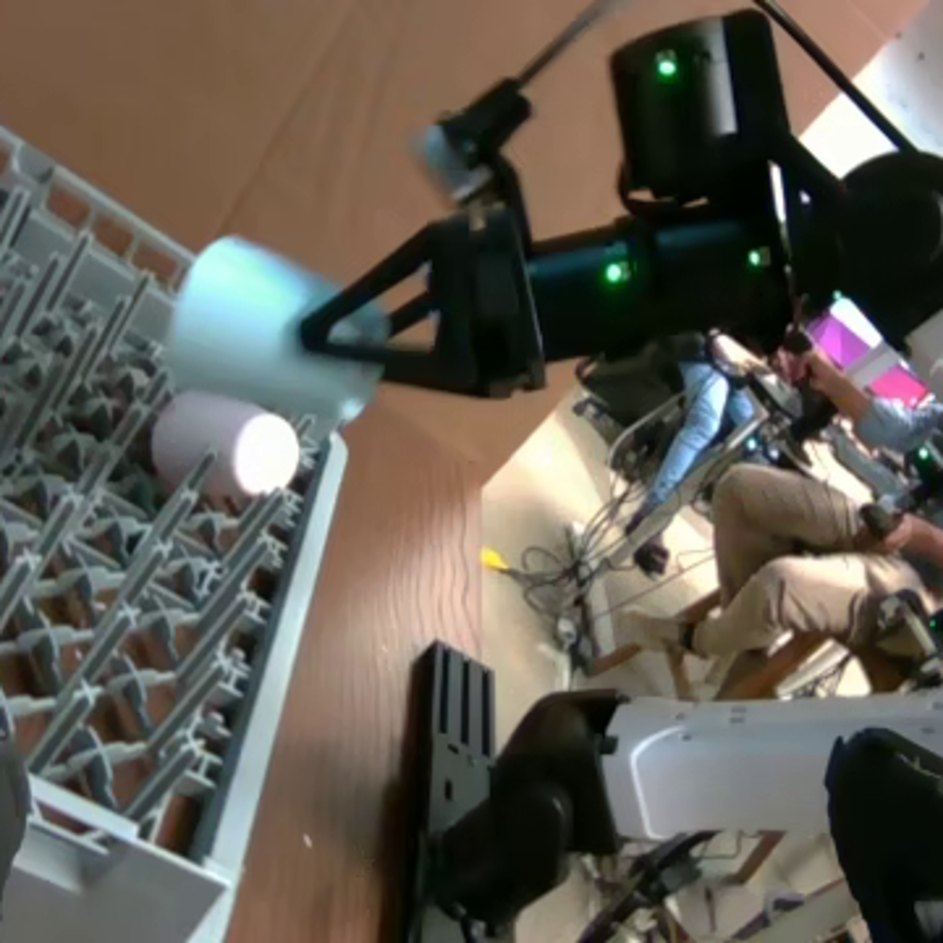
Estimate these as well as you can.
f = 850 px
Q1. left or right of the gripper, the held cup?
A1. Left

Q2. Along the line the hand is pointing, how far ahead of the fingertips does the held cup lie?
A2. About 30.8 cm

